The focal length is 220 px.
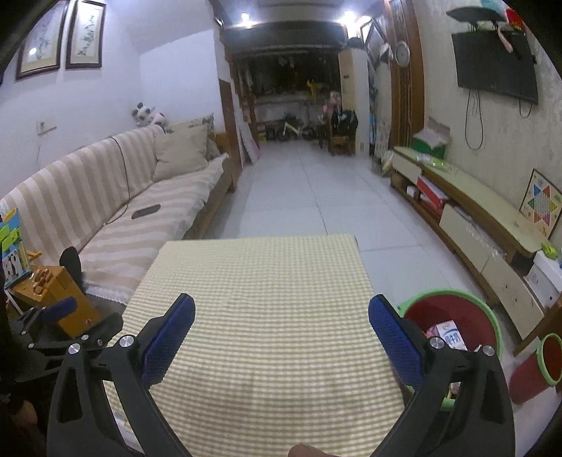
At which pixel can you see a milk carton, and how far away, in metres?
(448, 336), 0.308 metres

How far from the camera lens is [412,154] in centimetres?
149.8

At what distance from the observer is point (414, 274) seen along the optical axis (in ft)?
3.23

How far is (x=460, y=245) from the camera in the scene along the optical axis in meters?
0.96

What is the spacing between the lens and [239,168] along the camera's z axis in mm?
2404

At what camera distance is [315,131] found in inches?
158.59

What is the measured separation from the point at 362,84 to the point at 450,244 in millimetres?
2498

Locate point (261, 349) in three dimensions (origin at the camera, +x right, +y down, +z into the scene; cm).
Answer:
(-3.2, 18.5, 31.7)

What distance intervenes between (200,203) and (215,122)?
1161 millimetres

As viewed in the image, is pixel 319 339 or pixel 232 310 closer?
pixel 319 339

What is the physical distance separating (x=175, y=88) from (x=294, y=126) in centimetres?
313.1

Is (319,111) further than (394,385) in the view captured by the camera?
Yes

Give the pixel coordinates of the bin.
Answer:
(490,316)

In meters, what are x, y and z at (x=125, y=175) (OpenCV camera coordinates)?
(-1.029, -0.400, 1.115)

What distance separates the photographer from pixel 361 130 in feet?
8.94

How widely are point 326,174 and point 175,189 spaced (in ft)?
5.40

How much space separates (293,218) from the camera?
154.9cm

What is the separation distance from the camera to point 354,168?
7.976ft

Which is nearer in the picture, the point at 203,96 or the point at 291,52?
the point at 203,96
